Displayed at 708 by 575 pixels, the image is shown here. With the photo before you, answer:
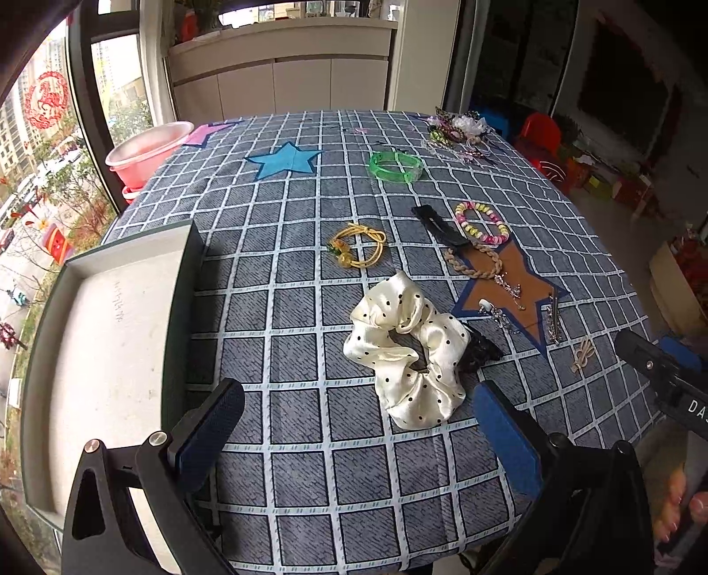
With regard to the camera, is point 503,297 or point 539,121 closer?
point 503,297

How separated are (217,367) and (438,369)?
15.3cm

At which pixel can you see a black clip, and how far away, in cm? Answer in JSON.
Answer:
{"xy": [479, 349], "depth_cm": 18.3}

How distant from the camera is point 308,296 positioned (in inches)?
8.62

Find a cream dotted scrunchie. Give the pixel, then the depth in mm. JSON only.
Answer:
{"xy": [409, 351], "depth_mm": 172}

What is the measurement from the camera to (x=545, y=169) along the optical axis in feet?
3.811

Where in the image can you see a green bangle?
(395, 166)

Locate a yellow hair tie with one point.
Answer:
(357,251)

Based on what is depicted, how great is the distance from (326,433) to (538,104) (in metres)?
2.394

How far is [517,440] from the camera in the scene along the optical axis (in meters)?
0.065

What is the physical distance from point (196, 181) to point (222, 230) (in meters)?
0.152

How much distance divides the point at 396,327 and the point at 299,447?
0.330 ft

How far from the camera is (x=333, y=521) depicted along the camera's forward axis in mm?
127

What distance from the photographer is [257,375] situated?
17.8 cm

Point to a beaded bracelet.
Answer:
(482,223)

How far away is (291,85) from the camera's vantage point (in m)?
1.019

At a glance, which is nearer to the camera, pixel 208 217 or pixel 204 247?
pixel 204 247

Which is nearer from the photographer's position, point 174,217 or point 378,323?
point 378,323

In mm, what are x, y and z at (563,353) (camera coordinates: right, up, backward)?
(194, -48, -200)

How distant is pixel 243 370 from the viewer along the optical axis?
0.588 feet

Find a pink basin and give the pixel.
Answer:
[148, 152]

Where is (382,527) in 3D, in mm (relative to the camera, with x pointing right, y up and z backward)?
(15, -138, -126)

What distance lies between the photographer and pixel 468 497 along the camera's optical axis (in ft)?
0.447
